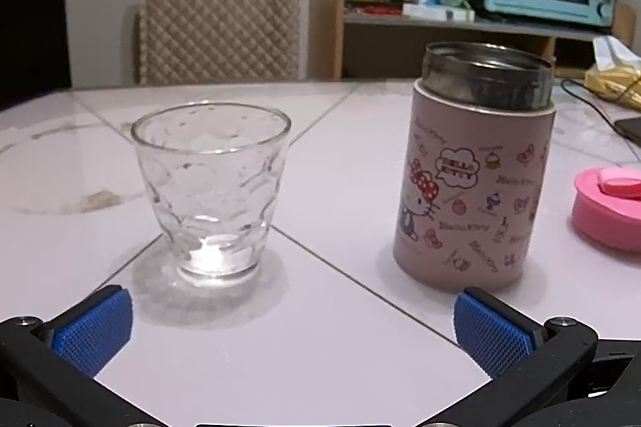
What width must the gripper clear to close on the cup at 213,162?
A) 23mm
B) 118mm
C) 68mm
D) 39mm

C

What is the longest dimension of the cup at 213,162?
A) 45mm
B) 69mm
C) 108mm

C

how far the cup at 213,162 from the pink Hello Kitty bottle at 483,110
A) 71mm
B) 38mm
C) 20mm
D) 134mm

D

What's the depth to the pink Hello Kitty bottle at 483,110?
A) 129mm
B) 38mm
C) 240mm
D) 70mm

C

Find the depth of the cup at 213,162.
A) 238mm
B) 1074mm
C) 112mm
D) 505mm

A

